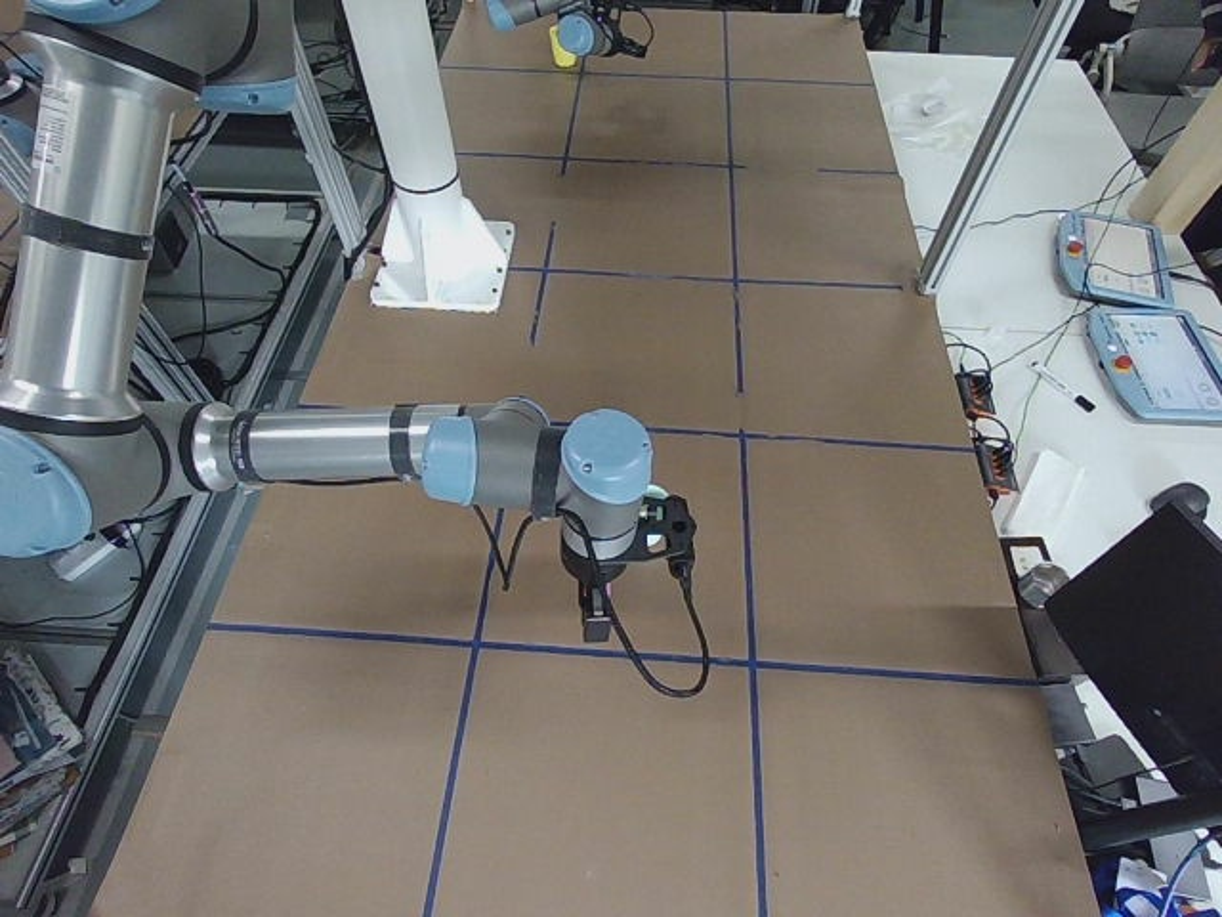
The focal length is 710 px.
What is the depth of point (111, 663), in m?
1.724
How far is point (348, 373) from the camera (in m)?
1.311
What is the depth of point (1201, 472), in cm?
131.2
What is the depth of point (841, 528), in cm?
112.8
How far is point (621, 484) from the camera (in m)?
0.571
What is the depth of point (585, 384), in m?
1.304
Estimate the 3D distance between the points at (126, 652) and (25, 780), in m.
0.323
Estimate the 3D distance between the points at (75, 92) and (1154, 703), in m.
1.255
